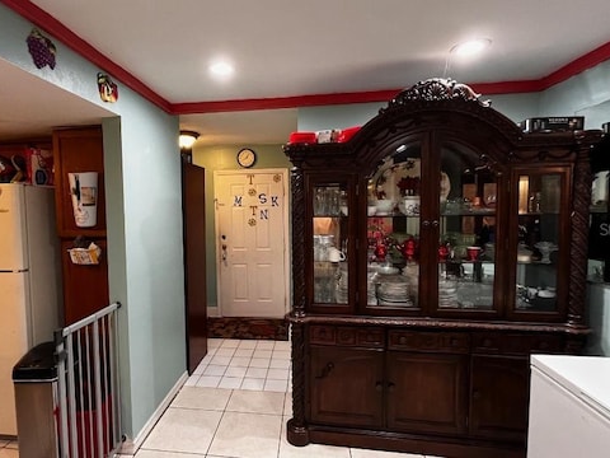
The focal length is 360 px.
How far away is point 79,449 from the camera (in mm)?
2006

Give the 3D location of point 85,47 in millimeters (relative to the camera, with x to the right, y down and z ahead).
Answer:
(-1127, -930, 1735)

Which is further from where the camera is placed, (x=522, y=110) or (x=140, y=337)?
(x=522, y=110)

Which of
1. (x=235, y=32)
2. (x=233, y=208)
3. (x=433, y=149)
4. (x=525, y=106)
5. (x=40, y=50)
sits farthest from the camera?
(x=233, y=208)

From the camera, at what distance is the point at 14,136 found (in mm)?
2570

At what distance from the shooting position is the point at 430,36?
195 cm

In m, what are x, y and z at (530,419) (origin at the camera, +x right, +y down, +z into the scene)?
(1.05, 0.90, 1.84)

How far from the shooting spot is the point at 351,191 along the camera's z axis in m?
2.34

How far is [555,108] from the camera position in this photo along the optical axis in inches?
104

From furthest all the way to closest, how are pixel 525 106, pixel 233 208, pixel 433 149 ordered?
pixel 233 208 → pixel 525 106 → pixel 433 149

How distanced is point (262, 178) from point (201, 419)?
9.48ft

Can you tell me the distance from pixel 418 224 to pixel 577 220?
823 mm

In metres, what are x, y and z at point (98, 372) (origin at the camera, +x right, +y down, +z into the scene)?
(-1.22, 0.84, 1.99)

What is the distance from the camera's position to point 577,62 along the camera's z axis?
236cm

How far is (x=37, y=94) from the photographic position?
5.42ft

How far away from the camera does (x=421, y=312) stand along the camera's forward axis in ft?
7.64

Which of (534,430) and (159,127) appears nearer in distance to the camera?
(534,430)

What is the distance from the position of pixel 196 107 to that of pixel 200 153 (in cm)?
186

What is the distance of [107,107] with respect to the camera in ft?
6.44

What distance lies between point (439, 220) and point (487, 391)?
1.05m

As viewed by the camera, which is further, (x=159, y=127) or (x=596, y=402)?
(x=159, y=127)

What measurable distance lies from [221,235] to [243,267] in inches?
20.2

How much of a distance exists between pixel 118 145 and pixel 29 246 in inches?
37.3
